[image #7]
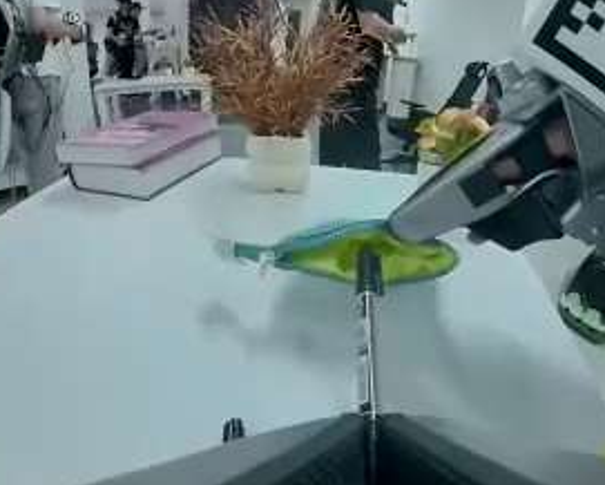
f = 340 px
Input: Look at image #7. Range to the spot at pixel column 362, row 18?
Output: approximately 131.8 cm
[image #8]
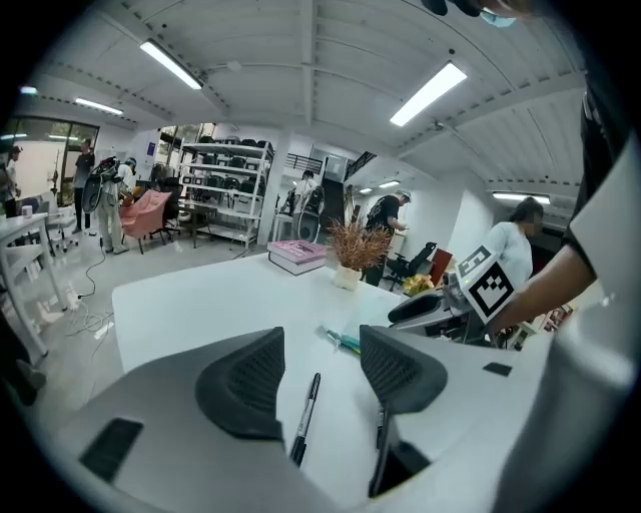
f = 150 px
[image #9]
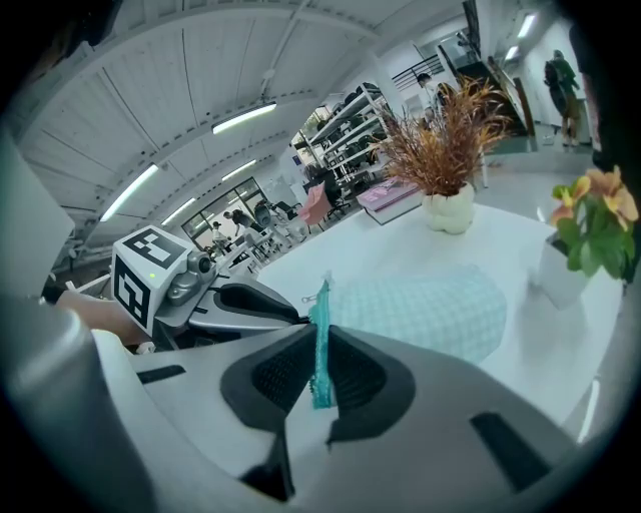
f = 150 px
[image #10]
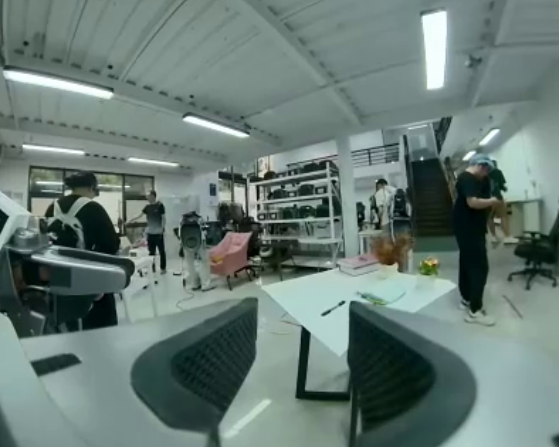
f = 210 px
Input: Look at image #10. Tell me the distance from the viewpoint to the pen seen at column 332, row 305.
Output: approximately 82.1 cm
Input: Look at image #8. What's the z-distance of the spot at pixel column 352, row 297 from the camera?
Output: approximately 49.3 cm
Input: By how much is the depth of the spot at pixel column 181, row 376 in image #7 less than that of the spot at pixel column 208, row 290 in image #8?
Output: 10.6 cm
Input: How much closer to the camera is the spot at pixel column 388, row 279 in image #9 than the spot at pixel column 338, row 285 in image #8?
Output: 27.8 cm
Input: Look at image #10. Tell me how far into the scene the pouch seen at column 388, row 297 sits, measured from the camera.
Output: approximately 81.5 cm
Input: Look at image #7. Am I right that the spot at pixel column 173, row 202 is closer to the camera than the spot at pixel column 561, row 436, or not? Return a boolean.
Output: false
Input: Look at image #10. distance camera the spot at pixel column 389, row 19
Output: approximately 125.6 cm
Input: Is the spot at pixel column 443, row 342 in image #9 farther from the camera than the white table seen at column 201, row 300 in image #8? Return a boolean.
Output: false
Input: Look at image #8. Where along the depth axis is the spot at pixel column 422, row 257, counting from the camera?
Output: approximately 240.2 cm
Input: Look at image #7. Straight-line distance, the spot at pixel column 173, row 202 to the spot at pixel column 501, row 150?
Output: approximately 40.5 cm
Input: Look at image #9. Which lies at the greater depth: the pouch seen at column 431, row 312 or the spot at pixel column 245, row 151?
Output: the spot at pixel column 245, row 151
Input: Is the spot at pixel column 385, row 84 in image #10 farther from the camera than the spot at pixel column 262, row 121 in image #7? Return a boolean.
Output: true
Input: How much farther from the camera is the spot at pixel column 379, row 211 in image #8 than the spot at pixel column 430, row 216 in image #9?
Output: 129.5 cm
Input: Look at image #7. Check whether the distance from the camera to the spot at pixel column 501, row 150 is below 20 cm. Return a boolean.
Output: true
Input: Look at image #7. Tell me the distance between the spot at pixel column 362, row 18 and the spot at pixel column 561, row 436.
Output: approximately 161.2 cm
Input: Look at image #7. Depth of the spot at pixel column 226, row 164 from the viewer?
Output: approximately 59.0 cm
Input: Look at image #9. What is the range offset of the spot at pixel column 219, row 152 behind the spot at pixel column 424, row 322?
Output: approximately 259.1 cm
